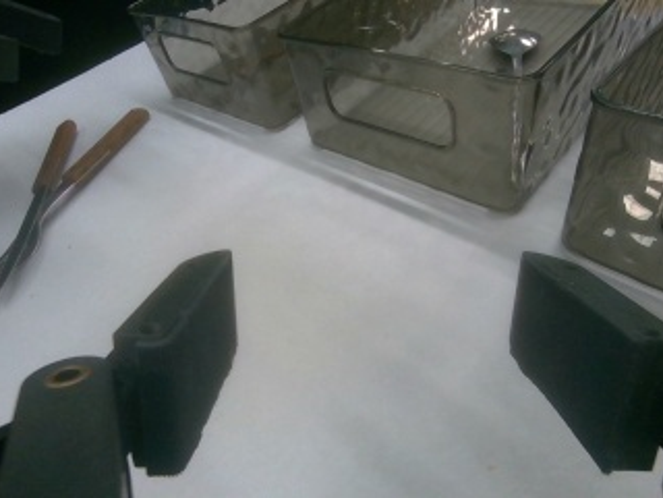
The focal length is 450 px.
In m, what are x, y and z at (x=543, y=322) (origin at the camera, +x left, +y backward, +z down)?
(-0.042, -0.088, 0.015)

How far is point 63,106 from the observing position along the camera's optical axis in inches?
17.32

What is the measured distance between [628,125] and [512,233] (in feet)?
0.264

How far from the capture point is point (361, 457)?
0.551 feet

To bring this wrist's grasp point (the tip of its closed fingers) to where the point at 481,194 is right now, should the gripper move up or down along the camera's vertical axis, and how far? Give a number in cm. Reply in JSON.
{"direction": "up", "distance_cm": 3.5}

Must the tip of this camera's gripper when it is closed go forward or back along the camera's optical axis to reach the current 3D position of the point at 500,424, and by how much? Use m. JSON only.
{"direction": "forward", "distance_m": 0.054}

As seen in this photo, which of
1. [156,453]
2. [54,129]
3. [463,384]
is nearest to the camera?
[156,453]

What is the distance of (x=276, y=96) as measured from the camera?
0.317m

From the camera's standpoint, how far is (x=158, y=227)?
28.4 cm

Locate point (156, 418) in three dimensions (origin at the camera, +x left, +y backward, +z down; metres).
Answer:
(0.026, -0.068, 0.025)

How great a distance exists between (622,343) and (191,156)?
12.38 inches

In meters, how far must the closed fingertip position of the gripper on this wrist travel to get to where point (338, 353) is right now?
0.096

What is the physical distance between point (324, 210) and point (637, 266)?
156 mm

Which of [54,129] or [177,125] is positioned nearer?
[177,125]

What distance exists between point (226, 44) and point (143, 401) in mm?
282

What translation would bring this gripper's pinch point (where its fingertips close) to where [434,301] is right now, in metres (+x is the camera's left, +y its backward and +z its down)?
(-0.038, -0.095, 0.018)

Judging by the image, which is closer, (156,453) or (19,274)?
(156,453)

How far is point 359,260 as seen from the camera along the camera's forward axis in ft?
0.765

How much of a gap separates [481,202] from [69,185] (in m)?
0.284

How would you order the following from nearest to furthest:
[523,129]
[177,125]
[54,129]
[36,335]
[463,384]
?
[463,384] < [523,129] < [36,335] < [177,125] < [54,129]

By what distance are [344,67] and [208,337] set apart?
7.63 inches

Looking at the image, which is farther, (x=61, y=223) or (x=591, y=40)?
(x=61, y=223)

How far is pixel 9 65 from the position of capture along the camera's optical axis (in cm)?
24.4

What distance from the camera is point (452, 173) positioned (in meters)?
0.235

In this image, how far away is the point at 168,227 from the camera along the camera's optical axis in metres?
0.282

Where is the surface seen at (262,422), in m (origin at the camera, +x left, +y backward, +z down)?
(0.028, -0.185, 0.071)

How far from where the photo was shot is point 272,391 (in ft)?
0.634
